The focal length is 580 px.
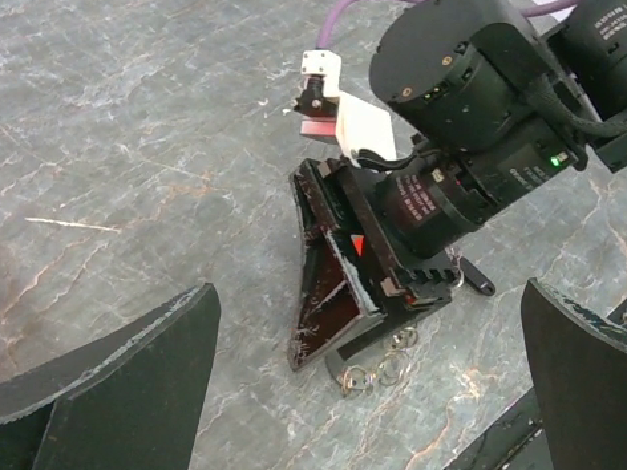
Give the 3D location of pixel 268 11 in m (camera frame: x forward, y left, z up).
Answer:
(0.686, 0.051, 0.267)

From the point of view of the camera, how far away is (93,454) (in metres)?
0.087

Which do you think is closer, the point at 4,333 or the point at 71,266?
the point at 4,333

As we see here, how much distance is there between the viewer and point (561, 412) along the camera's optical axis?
114 mm

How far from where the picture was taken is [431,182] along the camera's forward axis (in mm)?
311

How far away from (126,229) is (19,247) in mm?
75

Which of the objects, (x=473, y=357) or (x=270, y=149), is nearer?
(x=473, y=357)

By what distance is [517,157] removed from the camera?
0.927 feet

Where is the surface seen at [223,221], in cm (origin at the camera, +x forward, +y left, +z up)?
(49.5, 7.4, 1.2)

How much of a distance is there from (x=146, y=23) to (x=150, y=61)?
0.063m

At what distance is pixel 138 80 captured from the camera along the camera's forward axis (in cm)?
57.4

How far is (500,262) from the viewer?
20.64 inches

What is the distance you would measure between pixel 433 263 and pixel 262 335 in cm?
15.8

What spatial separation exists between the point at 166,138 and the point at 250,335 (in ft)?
0.686

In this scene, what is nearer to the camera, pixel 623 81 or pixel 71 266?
pixel 623 81

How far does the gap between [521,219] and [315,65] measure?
0.971 feet

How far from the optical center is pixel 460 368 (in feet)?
1.488

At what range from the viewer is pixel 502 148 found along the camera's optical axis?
282mm

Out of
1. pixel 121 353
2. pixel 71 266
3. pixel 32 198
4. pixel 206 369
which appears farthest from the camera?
pixel 32 198

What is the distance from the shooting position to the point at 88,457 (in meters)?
0.085

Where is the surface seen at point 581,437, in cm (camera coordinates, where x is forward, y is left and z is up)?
(10.3, -5.0, -3.8)

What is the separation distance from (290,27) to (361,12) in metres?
0.109

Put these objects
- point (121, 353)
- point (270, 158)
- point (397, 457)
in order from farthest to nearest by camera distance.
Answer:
point (270, 158)
point (397, 457)
point (121, 353)
